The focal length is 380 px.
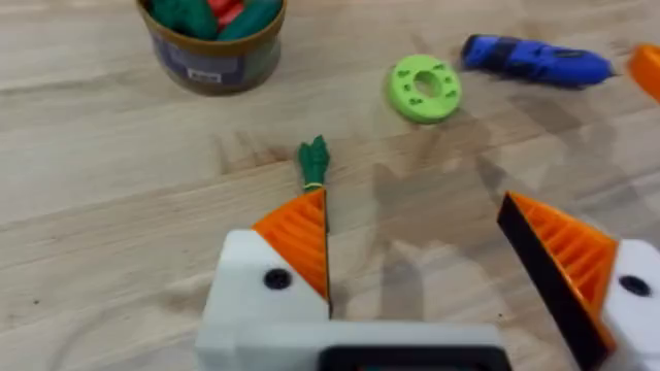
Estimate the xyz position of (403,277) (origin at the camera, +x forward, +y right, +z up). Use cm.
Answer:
(39.3, 8.0, -9.3)

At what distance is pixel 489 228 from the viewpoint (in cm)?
43.2

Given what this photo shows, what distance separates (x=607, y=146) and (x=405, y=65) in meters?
0.303

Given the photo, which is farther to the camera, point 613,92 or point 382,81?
point 613,92

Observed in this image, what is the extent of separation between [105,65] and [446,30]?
0.424 meters

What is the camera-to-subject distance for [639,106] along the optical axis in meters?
0.545

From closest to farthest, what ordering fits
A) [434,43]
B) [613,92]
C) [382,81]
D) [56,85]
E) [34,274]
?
[34,274] < [56,85] < [382,81] < [434,43] < [613,92]

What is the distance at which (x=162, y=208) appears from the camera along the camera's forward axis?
36.4cm

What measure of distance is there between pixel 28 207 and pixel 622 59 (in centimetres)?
78.5

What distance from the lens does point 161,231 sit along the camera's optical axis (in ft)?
1.172

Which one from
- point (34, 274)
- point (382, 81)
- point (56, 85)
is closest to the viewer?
point (34, 274)

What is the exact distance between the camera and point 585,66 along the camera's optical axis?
483 mm

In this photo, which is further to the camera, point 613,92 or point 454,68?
point 613,92

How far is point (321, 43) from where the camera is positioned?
1.529 ft

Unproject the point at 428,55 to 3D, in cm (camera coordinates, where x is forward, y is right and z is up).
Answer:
(49.4, 13.3, 17.7)

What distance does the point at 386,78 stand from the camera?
468 mm

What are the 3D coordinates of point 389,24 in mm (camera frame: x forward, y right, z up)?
(499, 83, 219)

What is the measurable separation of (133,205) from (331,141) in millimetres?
213

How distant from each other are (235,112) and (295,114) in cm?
6.6

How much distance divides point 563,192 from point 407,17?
30.4 cm

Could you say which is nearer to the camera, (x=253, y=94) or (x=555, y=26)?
(x=253, y=94)

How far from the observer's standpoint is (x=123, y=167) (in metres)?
0.368

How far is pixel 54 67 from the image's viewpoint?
0.386 meters
